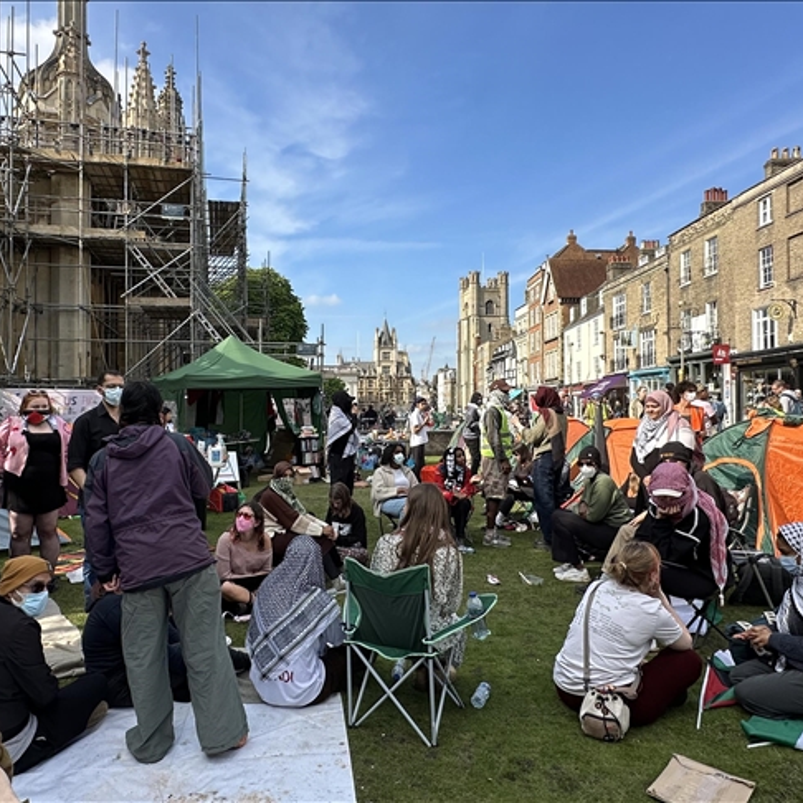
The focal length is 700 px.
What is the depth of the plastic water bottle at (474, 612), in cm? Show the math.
Opposite edges: (471, 591), (482, 639)
Physical span ≈ 33.0 cm
Span in pixels = √((482 − 471)² + (639 − 591)²) = 49 px
Distance from the camera = focal length × physical span ÷ span in pixels = 700 × 33.0 ÷ 49 = 471.4 cm
